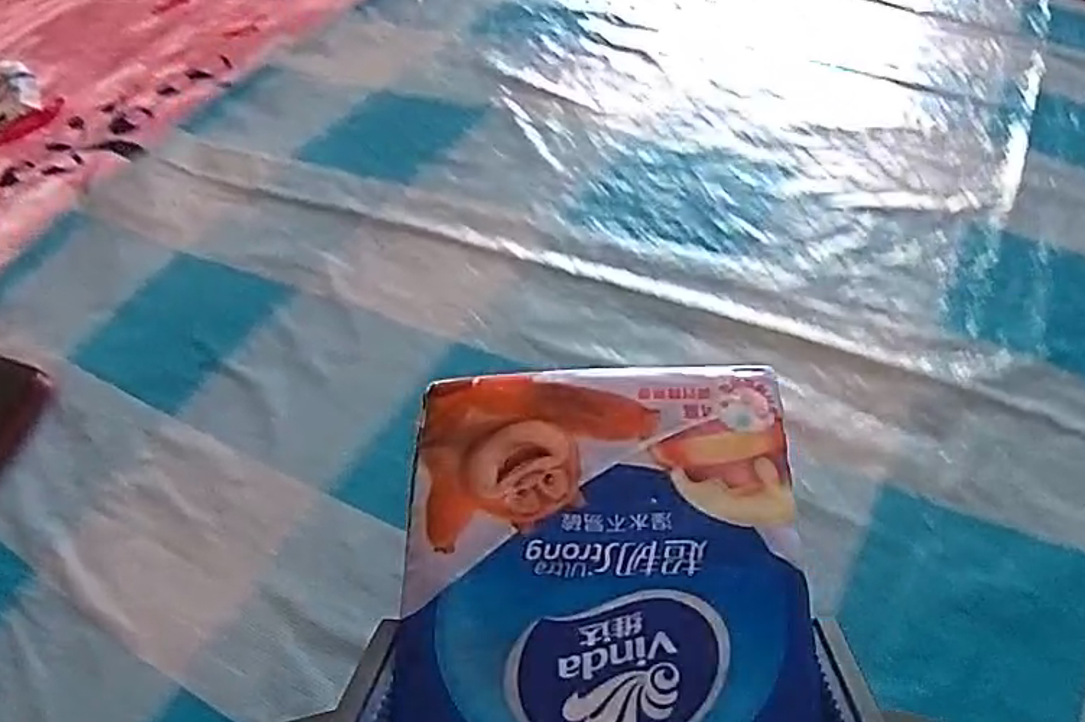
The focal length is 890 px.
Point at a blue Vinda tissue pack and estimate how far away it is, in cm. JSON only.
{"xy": [608, 677], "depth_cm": 10.0}
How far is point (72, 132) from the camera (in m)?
0.600
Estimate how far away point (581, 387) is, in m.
0.126
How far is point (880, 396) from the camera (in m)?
0.211
